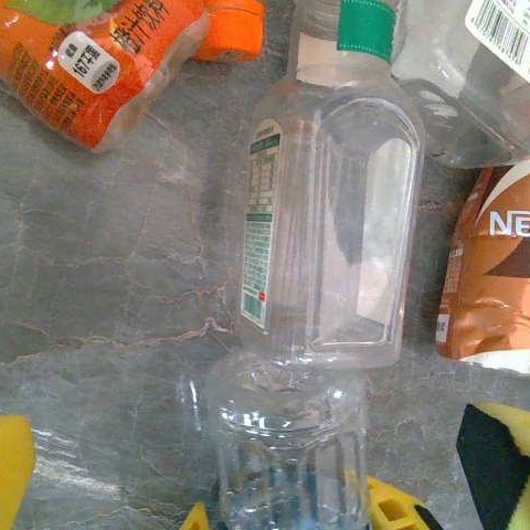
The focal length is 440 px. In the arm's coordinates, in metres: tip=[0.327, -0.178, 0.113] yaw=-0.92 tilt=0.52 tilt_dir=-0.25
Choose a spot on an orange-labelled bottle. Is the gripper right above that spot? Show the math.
Orange-labelled bottle: pixel (56, 55)
Going straight down, the gripper lands at: (149, 320)
Gap right in the image ≈ -0.032 m
Gap up in the image ≈ 0.087 m
Image right, in the arm's axes = (cos(yaw), sin(yaw)) = (cos(-0.92), sin(-0.92)) = (0.606, -0.796)
Image up, in the arm's axes = (-sin(yaw), cos(yaw)) = (0.796, 0.606)
Move = gap right * image right + gap up * image up = -0.032 * (0.606, -0.796) + 0.087 * (0.796, 0.606) = (0.050, 0.078) m
Goal = tip + move = (0.327, -0.178) + (0.050, 0.078) = (0.377, -0.100) m
Distance to move = sqrt(0.050^2 + 0.078^2) = 0.093 m
Lined up (within 0.02 m)? 0.093 >= 0.02, so no
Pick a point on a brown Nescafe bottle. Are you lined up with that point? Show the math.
Brown Nescafe bottle: pixel (521, 265)
Going straight down, the gripper lands at: (149, 320)
Gap right in the image ≈ 0.157 m
Gap up in the image ≈ 0.018 m
Image right, in the arm's axes = (cos(yaw), sin(yaw)) = (cos(-0.92), sin(-0.92)) = (0.606, -0.796)
Image up, in the arm's axes = (-sin(yaw), cos(yaw)) = (0.796, 0.606)
Move = gap right * image right + gap up * image up = 0.157 * (0.606, -0.796) + 0.018 * (0.796, 0.606) = (0.109, -0.114) m
Goal = tip + move = (0.327, -0.178) + (0.109, -0.114) = (0.436, -0.292) m
Distance to move = sqrt(0.109^2 + (-0.114)^2) = 0.158 m
Lined up (within 0.02 m)? 0.158 >= 0.02, so no
